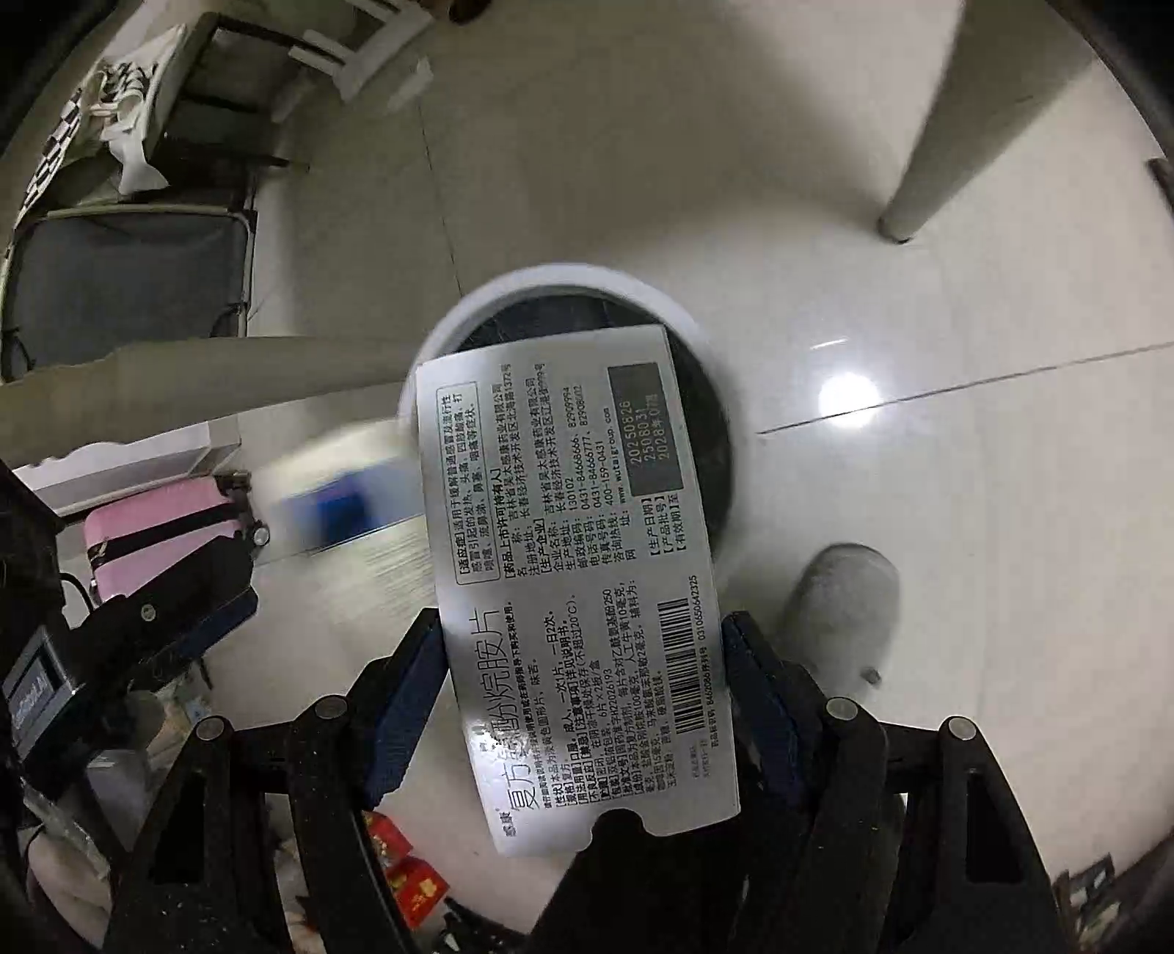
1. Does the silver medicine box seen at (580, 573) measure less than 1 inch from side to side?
nope
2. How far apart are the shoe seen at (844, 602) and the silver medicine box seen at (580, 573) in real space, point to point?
around 16.5 inches
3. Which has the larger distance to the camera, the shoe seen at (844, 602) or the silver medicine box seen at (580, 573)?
the shoe
